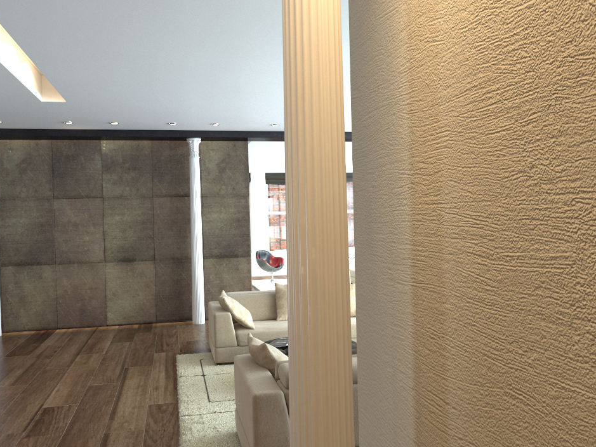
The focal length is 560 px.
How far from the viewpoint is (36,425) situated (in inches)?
175

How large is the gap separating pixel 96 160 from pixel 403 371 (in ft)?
26.2

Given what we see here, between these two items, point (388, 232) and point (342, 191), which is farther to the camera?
point (388, 232)

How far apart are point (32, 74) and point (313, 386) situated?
5.73 meters

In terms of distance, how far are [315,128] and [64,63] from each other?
4205 mm

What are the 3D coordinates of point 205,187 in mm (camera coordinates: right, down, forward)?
(-1497, -579, 9093)

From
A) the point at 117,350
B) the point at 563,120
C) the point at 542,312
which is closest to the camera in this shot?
the point at 563,120

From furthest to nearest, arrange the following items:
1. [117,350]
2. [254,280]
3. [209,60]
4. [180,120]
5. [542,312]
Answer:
[254,280] → [180,120] → [117,350] → [209,60] → [542,312]

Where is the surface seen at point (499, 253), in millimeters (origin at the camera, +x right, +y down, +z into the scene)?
(413, 62, 1153)

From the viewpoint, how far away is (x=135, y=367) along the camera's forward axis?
6.17 metres

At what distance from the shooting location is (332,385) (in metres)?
1.45

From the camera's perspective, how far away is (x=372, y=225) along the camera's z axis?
1872 mm

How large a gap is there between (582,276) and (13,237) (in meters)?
8.91

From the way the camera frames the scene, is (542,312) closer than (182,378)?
Yes

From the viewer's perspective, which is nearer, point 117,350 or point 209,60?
point 209,60

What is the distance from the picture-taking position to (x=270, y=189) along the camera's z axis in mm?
16576

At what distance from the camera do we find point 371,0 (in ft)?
6.01

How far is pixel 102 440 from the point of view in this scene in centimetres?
409

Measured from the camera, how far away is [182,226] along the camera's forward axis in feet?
29.6

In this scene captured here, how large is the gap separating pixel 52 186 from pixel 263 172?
8114 millimetres

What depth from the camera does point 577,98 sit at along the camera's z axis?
36.4 inches

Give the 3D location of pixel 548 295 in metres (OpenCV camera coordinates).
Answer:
(0.45, 0.13, 1.01)

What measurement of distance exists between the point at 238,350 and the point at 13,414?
2.27 meters
